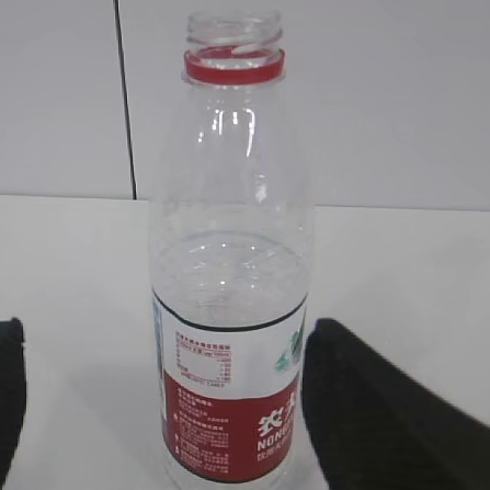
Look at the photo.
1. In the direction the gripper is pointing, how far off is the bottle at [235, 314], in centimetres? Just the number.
5.9
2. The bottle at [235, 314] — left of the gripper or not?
nope
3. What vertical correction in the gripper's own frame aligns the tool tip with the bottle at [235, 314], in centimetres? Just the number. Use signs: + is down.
3.3
